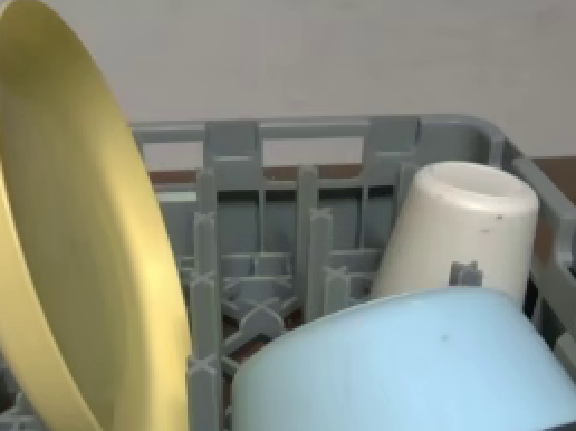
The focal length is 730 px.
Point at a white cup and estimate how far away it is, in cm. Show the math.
Location: (469, 208)
Edge pixels: (396, 226), (531, 241)
Size in the image = √((531 − 396)² + (241 − 226)²) = 136 px
True size ≈ 5.8 cm
Distance from the camera = focal length × true size / size in the image = 730 × 5.8 / 136 = 31.1 cm
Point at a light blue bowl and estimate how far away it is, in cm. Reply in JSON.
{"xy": [420, 378], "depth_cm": 19.1}
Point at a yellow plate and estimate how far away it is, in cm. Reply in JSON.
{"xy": [56, 204], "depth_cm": 29.4}
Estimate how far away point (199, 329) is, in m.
0.300
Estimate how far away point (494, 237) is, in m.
0.310
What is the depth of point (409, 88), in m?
0.588
